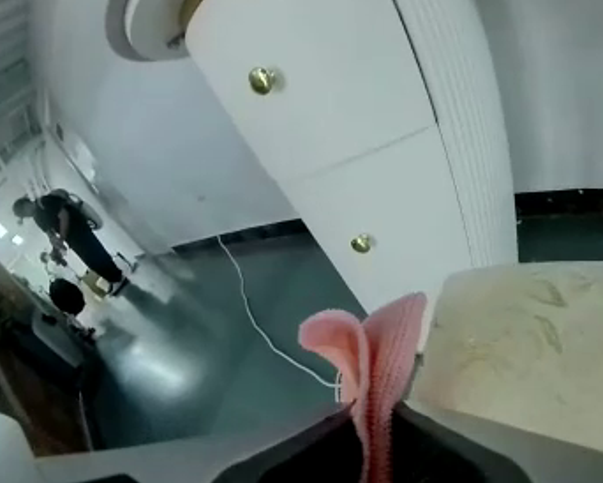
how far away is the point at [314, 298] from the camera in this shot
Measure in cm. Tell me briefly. The point at [314, 298] has a depth from the camera of 93.7 centimeters.
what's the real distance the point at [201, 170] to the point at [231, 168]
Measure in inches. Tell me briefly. Taking depth into account, the point at [201, 170] and the point at [231, 168] are 9.9 inches apart.
